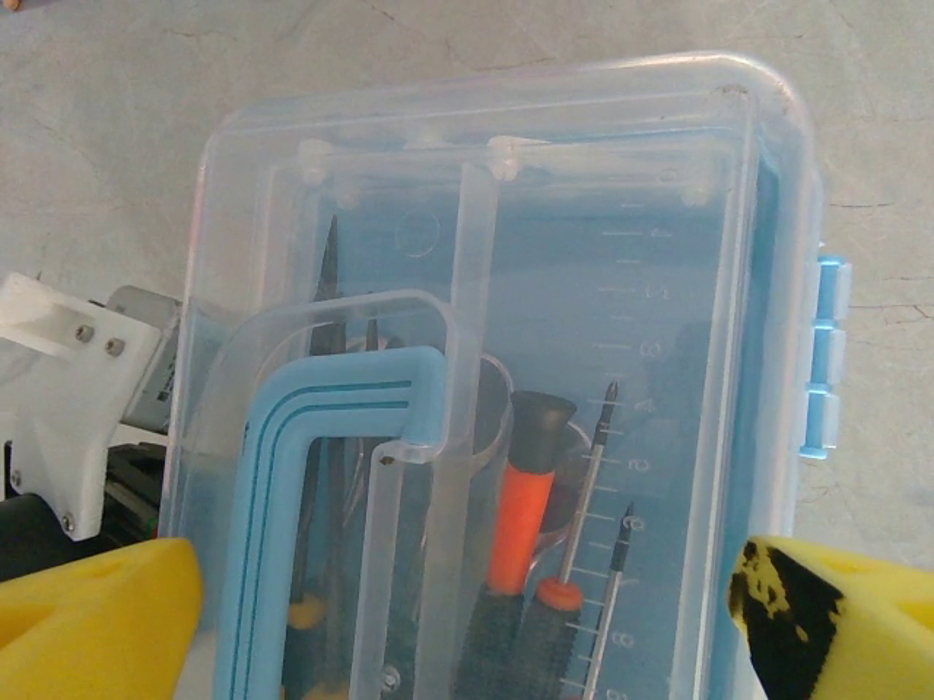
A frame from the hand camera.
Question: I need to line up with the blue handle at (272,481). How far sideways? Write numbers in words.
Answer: Five centimetres to the left.

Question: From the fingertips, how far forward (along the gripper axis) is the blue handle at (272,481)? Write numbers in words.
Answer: Four centimetres.

